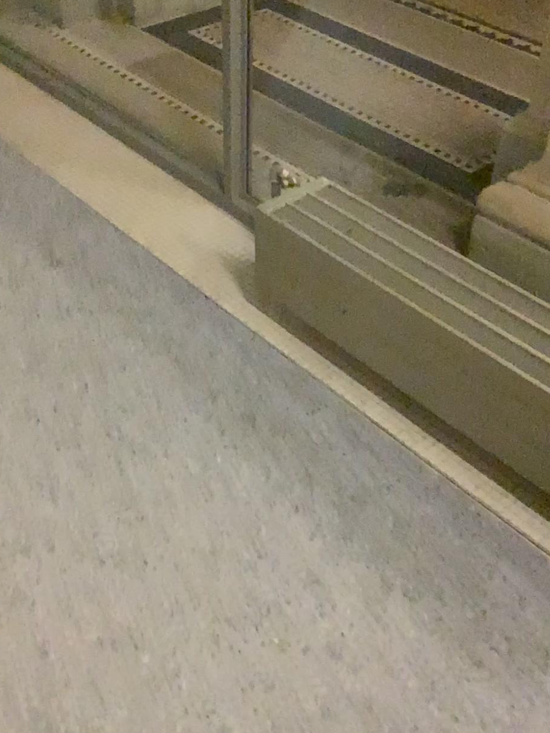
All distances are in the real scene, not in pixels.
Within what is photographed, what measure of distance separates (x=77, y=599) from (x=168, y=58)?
2259mm

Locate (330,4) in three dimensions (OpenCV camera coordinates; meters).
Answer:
(0.22, -1.47, 3.83)

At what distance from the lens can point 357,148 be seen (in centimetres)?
273

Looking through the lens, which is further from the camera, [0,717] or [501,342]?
[501,342]

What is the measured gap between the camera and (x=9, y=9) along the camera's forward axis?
3511 mm

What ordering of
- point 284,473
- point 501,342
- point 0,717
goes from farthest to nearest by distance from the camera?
point 284,473 > point 501,342 > point 0,717

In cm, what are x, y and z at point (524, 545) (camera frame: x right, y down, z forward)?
(44, 31, 168)

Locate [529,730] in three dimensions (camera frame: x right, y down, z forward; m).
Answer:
(0.37, 0.53, 1.42)

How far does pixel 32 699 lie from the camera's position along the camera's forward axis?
1444 mm

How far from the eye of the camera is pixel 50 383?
1.98 metres

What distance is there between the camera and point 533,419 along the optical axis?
1.61 metres

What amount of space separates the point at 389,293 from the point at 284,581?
557 mm

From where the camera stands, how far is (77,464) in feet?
5.95

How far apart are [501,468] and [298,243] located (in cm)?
59

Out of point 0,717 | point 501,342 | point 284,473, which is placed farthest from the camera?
point 284,473

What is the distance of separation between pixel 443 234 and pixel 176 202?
0.72m

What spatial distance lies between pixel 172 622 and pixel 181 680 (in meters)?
0.11

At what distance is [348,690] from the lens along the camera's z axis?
1.47m

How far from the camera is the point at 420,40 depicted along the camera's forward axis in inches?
138

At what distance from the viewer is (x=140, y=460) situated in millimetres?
1823

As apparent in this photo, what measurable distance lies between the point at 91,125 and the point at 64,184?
0.36m

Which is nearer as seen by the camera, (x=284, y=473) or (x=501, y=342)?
(x=501, y=342)
